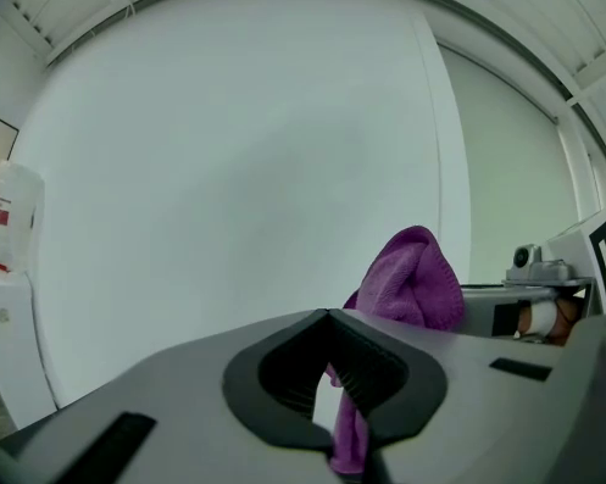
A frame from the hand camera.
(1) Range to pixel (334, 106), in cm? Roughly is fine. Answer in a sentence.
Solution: The distance between the lens and pixel (334, 106) is 36 cm.
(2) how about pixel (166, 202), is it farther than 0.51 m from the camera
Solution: No.
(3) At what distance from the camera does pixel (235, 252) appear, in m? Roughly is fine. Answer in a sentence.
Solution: Pixel (235, 252) is at a depth of 0.36 m.
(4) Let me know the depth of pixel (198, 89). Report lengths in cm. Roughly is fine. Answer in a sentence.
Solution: From the lens, pixel (198, 89) is about 39 cm away.
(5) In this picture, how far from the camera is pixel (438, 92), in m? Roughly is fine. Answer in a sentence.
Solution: Pixel (438, 92) has a depth from the camera of 0.35 m.
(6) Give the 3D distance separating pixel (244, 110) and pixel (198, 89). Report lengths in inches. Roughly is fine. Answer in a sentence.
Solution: Going straight from pixel (244, 110) to pixel (198, 89) covers 8 in.
